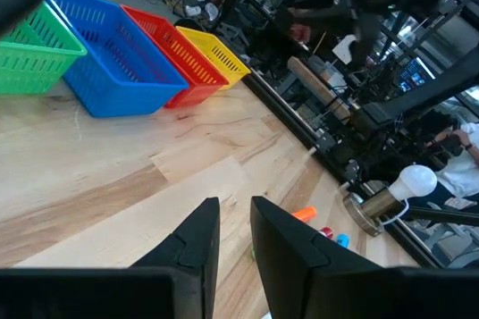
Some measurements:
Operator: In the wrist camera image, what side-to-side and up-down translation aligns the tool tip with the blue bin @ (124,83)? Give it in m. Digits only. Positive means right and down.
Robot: -0.086, -0.033
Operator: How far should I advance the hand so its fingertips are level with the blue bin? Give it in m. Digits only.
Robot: 0.164
